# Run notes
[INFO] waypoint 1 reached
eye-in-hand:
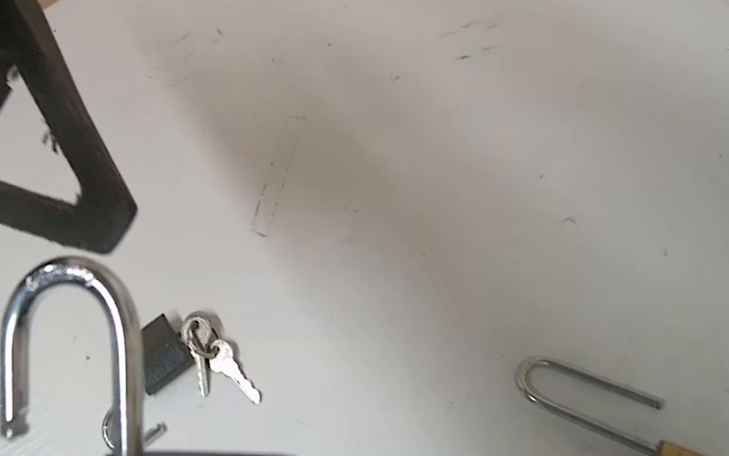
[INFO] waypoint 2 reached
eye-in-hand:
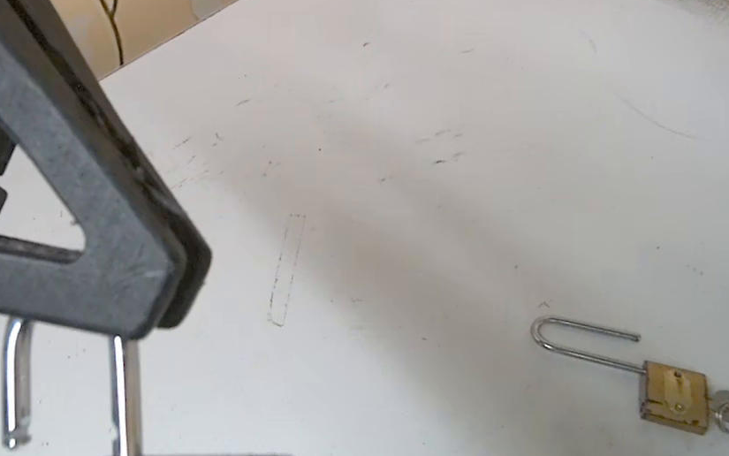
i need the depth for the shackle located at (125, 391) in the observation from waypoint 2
3.7 inches
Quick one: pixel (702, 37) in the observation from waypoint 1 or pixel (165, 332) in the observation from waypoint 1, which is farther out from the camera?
pixel (702, 37) in the observation from waypoint 1
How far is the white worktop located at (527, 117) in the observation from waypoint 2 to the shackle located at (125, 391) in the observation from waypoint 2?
17.7 inches
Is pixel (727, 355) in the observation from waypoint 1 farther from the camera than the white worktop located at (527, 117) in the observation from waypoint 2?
no
